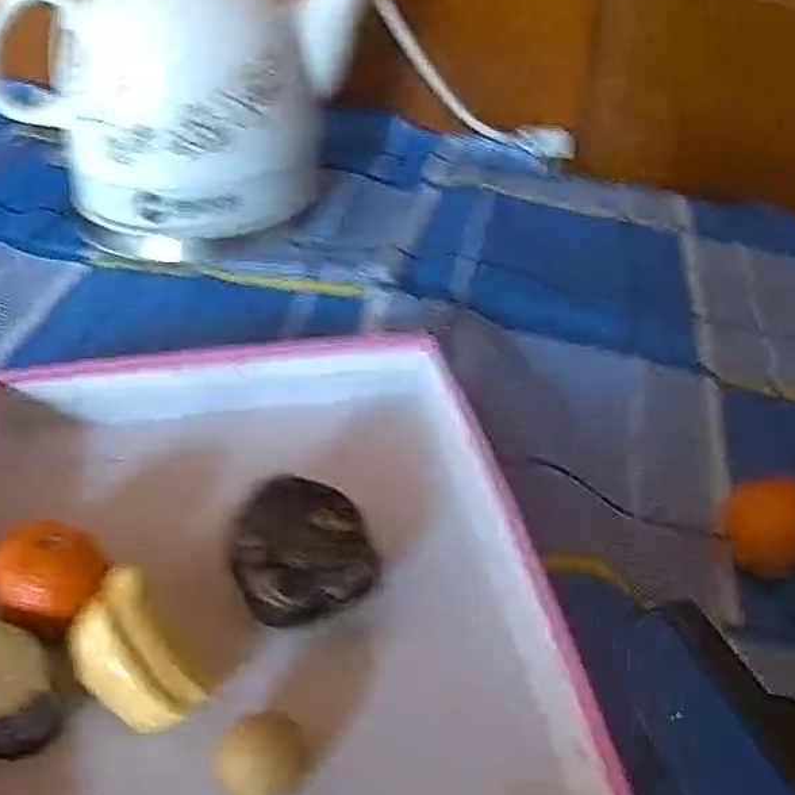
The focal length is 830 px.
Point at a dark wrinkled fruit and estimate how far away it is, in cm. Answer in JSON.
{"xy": [299, 541], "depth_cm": 25.7}
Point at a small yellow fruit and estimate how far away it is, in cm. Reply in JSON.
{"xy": [261, 761], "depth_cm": 20.1}
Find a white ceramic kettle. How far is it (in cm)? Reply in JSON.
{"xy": [194, 77], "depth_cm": 40.8}
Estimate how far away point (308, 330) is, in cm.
40.0
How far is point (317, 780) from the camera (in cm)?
21.7
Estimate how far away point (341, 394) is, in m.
0.347
